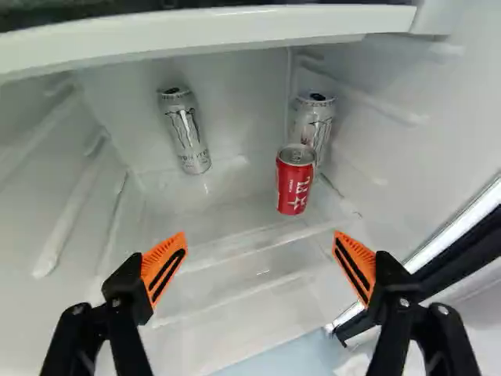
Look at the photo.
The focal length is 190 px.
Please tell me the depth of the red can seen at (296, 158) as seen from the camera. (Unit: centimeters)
24.8 cm

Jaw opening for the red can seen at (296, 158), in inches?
1.9 in

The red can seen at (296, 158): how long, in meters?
0.109 m

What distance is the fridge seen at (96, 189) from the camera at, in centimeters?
28.3 cm

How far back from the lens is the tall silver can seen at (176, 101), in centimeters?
28.9 cm

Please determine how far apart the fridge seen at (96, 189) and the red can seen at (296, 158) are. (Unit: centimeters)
30.2 cm

